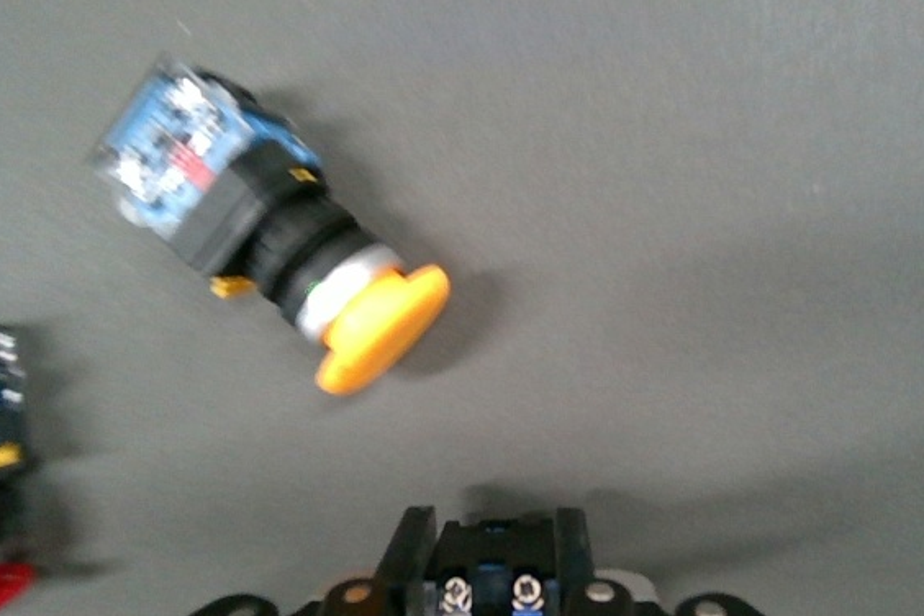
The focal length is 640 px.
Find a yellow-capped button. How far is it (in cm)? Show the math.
Location: (392, 312)
Edge pixels: (319, 385), (436, 267)
Apparent span = √((436 - 319)² + (385 - 267)²) = 166 px
True span ≈ 3.9 cm
Distance = focal length × true span / apparent span = 640 × 3.9 / 166 = 15.0 cm
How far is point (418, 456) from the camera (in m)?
0.175
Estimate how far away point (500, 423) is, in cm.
17.2
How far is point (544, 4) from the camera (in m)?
0.156
